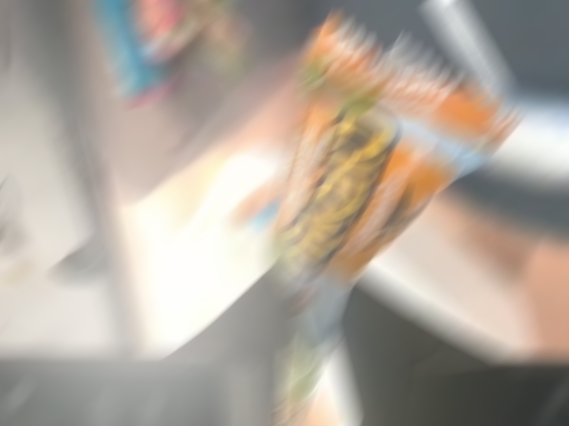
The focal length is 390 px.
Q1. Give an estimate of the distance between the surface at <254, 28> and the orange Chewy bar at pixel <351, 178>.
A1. It's about 166 mm.

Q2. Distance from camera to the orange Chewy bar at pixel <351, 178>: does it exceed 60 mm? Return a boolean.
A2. True

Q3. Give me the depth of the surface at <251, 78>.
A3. Looks like 219 mm.

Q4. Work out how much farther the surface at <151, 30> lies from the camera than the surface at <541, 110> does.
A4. Approximately 60 mm.

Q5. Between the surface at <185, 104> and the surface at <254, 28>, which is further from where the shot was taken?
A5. The surface at <185, 104> lies farther out.

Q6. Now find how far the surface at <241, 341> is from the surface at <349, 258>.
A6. Around 28 mm.

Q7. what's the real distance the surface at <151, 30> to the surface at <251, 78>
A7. Best guess: 75 mm.

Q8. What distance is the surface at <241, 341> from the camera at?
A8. Estimated at 63 mm.

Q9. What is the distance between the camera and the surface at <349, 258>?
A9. About 78 mm from the camera.

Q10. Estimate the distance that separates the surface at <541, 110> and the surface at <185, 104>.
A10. Around 217 mm.

